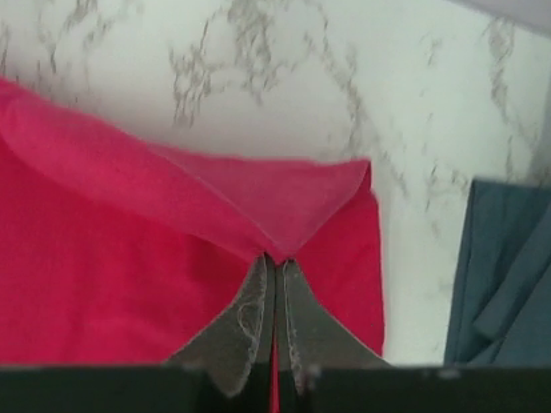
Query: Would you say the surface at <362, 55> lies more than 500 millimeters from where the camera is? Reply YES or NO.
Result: NO
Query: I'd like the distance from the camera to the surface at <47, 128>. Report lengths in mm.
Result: ~254 millimeters
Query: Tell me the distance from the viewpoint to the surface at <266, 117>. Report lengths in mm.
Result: ~315 millimeters
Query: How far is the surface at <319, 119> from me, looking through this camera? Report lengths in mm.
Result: ~317 millimeters
